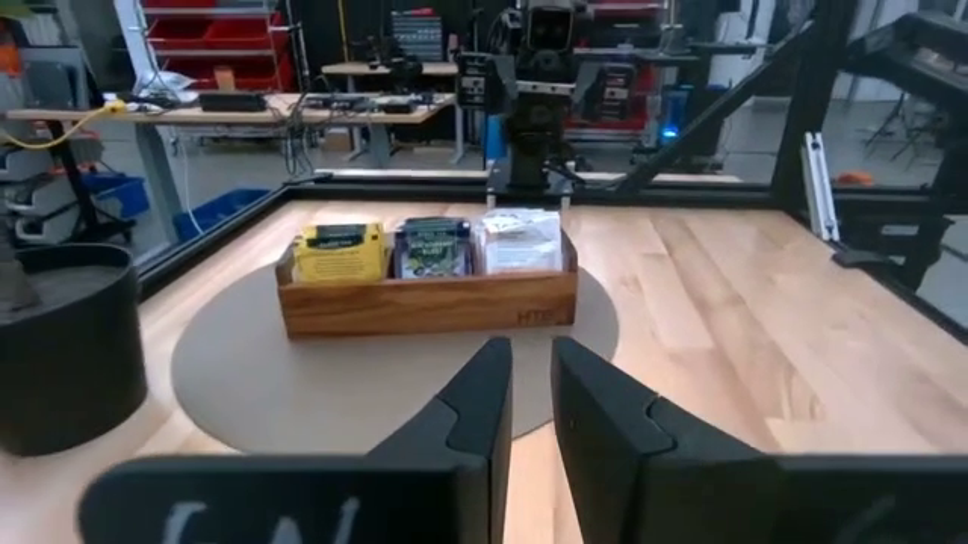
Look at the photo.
Tell me how far into the scene the wooden tray located at 508,301 sits, measured from the camera.
a) 15.9 inches b) 10.9 inches
a) 15.9 inches
aim check on the wooden tray located at 508,301, tolerance 2 inches
a) No b) Yes
a) No
